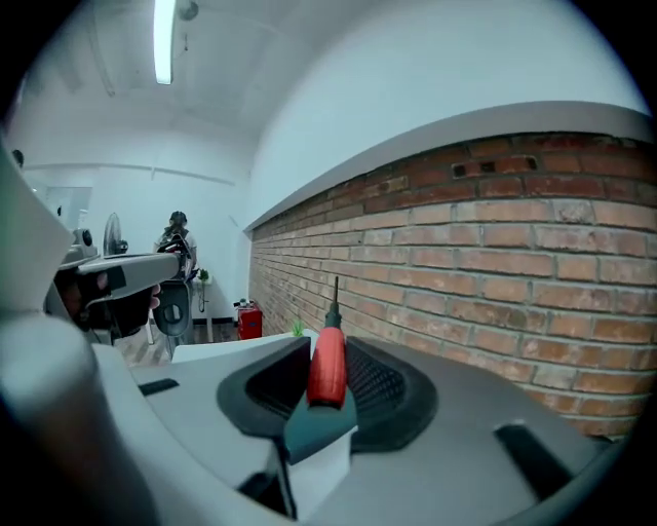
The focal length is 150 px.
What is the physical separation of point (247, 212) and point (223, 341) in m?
1.598

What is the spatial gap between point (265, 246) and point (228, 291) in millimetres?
1111

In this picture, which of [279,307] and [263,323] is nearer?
[279,307]

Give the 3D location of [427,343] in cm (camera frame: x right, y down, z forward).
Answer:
(25.8, 21.7, 33.9)

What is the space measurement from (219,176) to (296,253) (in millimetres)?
1982

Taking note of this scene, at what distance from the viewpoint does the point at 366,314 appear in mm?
503

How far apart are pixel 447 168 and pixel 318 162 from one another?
445mm

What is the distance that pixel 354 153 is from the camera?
39.9 centimetres

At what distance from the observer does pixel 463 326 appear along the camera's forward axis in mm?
279

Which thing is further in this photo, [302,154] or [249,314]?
[249,314]

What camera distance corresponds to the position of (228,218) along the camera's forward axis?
191.6cm

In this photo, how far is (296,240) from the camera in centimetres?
94.7

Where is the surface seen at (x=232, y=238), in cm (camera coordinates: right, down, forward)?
(-135.5, -31.0, 196.4)

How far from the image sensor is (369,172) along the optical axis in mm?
528

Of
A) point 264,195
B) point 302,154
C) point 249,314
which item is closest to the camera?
point 302,154

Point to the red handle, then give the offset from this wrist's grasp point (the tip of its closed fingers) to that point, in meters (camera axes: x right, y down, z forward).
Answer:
(329, 367), offset (0.007, 0.019, -0.013)

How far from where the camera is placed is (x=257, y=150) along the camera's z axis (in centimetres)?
193.7

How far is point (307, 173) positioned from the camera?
610mm
